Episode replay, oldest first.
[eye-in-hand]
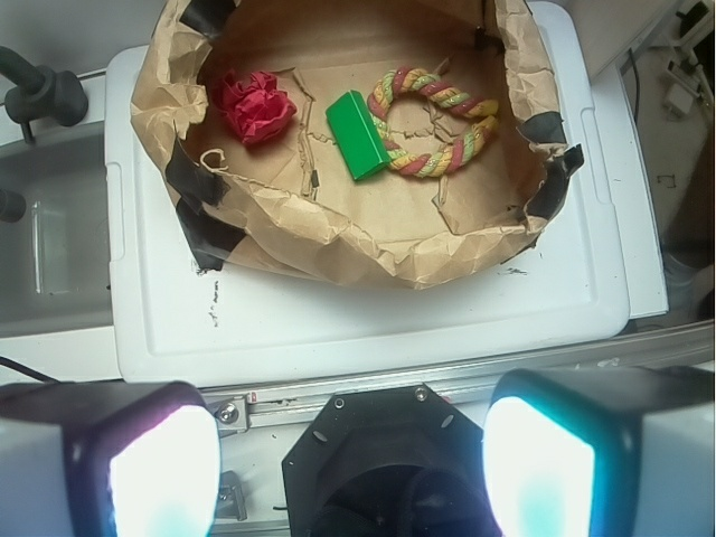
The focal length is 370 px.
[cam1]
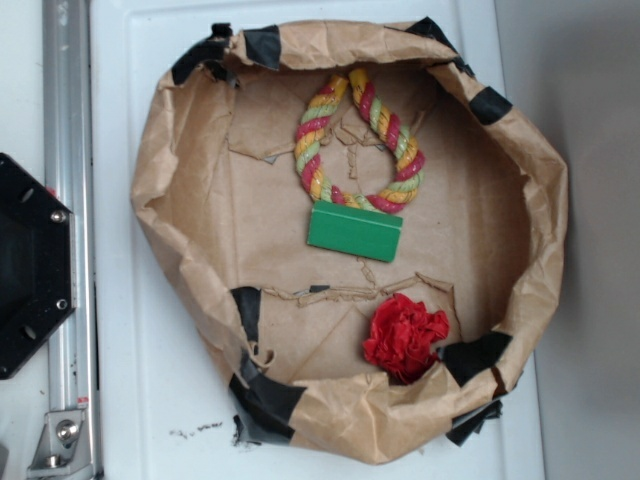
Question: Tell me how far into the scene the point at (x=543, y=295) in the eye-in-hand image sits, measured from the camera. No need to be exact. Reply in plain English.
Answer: The range from the camera to the point at (x=543, y=295) in the eye-in-hand image is 11 inches.

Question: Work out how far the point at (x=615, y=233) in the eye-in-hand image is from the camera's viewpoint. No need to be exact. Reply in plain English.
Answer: In camera coordinates, the point at (x=615, y=233) in the eye-in-hand image has a depth of 11 inches.

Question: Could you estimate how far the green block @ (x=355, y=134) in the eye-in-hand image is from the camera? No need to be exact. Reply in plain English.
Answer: The green block @ (x=355, y=134) in the eye-in-hand image sits 11 inches from the camera.

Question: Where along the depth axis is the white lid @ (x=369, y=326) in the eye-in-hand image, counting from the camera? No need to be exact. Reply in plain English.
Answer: Measured from the camera, the white lid @ (x=369, y=326) in the eye-in-hand image is 11 inches away.

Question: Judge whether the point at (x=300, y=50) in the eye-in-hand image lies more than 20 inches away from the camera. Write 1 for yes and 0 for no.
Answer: 0

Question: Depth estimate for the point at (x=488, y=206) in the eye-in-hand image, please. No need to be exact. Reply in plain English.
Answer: The photo places the point at (x=488, y=206) in the eye-in-hand image at a depth of 11 inches.

